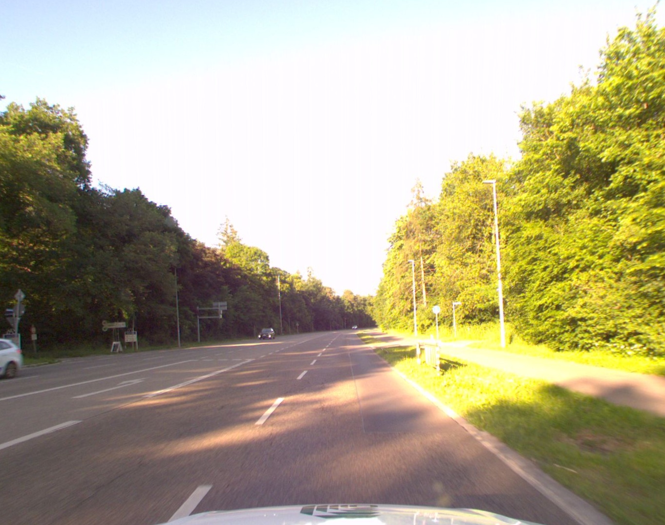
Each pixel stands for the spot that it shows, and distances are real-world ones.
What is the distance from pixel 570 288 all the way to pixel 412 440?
559 inches

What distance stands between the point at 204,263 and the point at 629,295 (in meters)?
62.4

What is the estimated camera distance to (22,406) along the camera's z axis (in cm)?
995

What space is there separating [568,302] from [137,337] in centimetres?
3770

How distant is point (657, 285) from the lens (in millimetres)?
12363

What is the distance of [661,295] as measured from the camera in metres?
12.6

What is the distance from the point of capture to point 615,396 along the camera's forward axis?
30.2ft

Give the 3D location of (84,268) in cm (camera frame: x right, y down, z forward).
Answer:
(-1964, 61, 3780)

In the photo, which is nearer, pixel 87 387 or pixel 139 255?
pixel 87 387

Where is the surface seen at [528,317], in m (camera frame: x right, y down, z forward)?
(10.63, 3.03, 25.52)

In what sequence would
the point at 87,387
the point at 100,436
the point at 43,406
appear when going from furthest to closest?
the point at 87,387 → the point at 43,406 → the point at 100,436

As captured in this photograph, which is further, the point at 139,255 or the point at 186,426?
the point at 139,255

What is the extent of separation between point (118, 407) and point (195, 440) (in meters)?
3.90

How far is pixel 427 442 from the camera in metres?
6.18

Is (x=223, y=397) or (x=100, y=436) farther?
(x=223, y=397)

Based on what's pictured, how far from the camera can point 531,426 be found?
6675 mm

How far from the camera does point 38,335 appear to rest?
39.7m

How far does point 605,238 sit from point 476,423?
12906 mm

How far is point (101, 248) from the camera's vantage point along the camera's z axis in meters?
45.0

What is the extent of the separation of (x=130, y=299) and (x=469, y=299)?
92.5 ft

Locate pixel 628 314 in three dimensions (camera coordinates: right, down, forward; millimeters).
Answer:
(8692, 1533, 13848)

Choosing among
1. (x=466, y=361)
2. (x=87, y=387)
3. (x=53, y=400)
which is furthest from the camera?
(x=466, y=361)

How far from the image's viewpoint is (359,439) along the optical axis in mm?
6291
